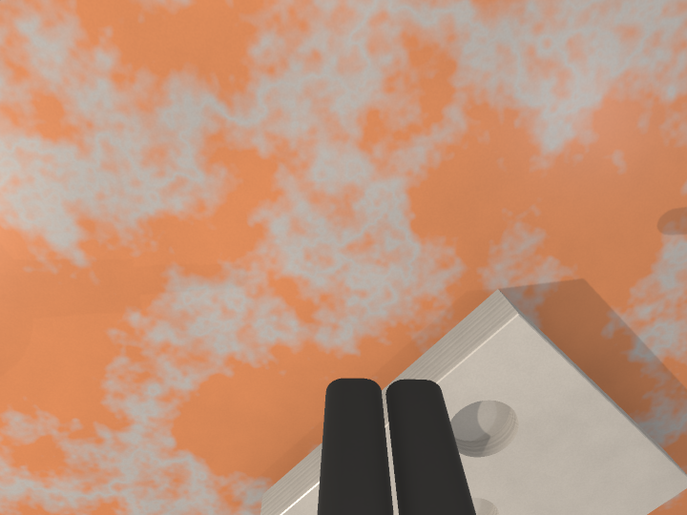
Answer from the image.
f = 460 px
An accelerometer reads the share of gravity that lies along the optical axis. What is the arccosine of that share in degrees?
22

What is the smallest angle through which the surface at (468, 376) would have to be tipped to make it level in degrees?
0

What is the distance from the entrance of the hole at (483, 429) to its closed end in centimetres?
1

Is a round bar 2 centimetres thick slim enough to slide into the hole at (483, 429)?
yes

